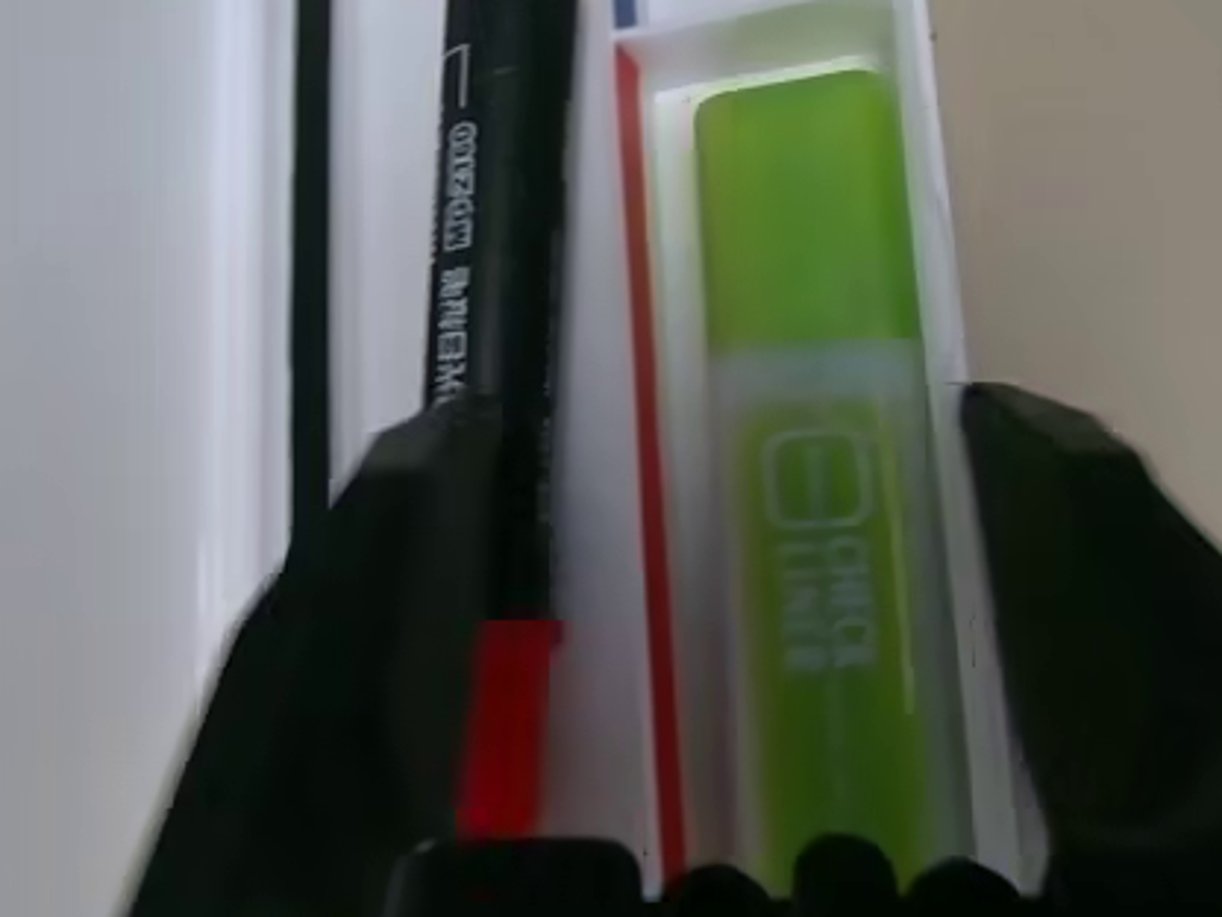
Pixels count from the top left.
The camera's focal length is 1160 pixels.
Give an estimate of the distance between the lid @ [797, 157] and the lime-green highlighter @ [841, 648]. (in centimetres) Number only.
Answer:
6.0
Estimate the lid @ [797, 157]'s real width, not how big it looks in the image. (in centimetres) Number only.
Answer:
2.5
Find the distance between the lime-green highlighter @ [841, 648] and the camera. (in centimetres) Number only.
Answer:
13.0
